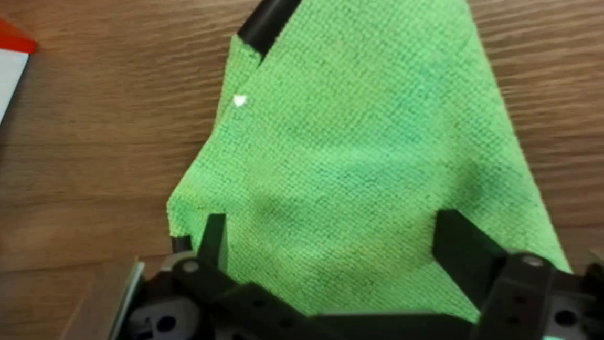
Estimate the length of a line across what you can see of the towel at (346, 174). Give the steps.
Physical span ≈ 13.2 cm
Edge pixels: (190, 235), (506, 112)
Span in the image = √((506 - 190)² + (235 - 112)²) = 339 px
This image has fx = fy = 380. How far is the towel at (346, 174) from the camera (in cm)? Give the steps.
Distance from the camera = focal length × physical span / span in the image = 380 × 13.2 / 339 = 14.8 cm
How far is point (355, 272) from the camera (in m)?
0.165
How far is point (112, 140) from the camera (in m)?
0.181
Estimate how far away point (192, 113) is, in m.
0.172
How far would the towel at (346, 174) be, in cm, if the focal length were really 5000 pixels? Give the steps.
Distance from the camera = focal length × physical span / span in the image = 5000 × 13.2 / 339 = 194.7 cm
